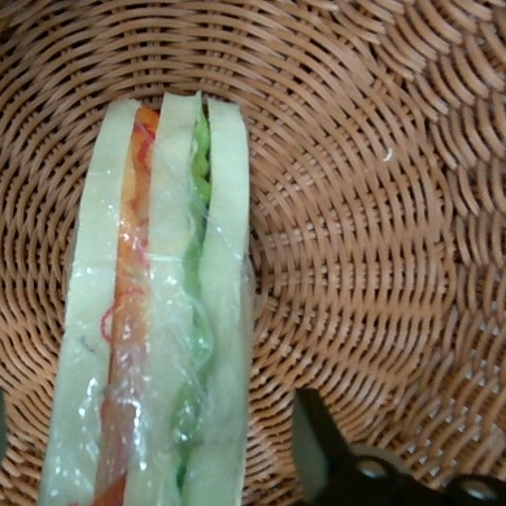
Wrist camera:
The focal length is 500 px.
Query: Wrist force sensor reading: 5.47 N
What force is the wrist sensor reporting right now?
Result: The wrist sensor is reporting 5.47 N.
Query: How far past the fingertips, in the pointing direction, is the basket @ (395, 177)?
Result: Approx. 33mm.
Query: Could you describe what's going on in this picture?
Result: A sandwich wrapped in clear plastic is lying in a brown woven wicker basket. Its cut side faces up, showing pale bread with an orange-red filling and a green one. Part of a dark gripper with metal screws pokes in at the bottom right.
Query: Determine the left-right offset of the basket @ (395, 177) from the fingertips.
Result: 88mm right.
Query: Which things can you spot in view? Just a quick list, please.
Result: Wrapped sandwich, wicker basket, dark gripper parts
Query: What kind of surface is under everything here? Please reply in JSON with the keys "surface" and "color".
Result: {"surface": "woven wicker", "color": "brown"}
